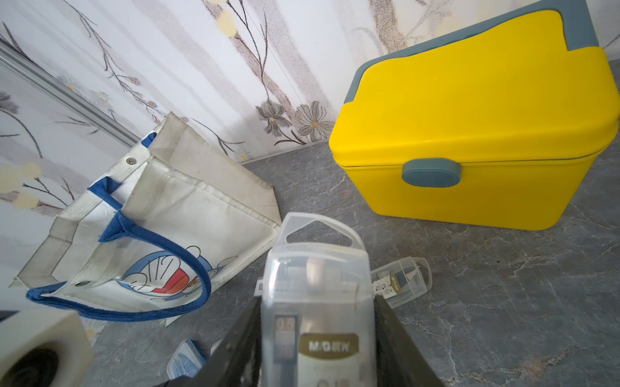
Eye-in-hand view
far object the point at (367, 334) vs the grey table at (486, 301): The grey table at (486, 301).
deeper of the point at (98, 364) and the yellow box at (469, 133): The point at (98, 364).
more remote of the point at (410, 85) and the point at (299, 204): The point at (299, 204).
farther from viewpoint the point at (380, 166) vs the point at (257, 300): The point at (380, 166).
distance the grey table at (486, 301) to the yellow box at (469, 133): 6.7 inches.
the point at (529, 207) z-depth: 8.0 inches.
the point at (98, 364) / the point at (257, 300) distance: 28.7 inches.
